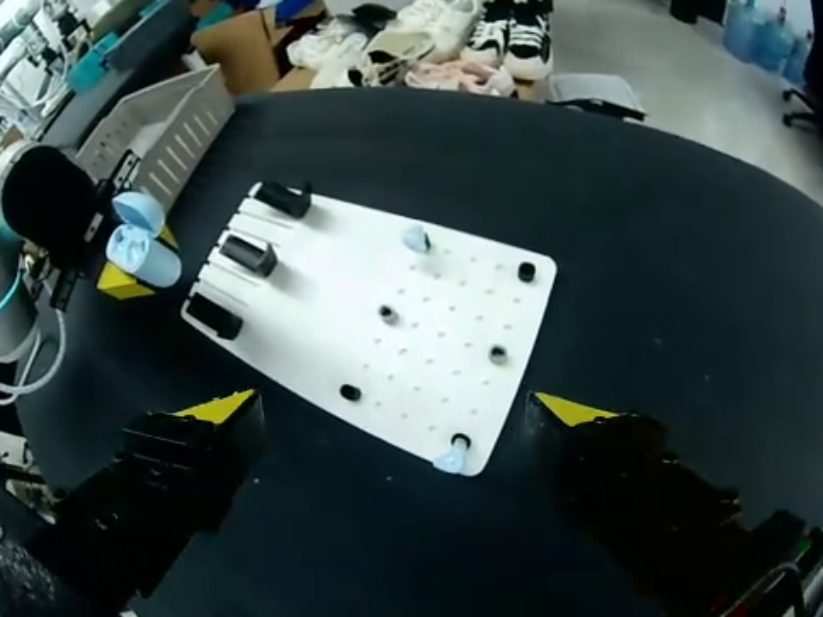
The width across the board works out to 6.3 inches.
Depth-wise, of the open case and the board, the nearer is the open case.
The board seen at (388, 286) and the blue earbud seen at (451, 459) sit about 5.3 inches from each other.
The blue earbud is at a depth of 6.8 inches.
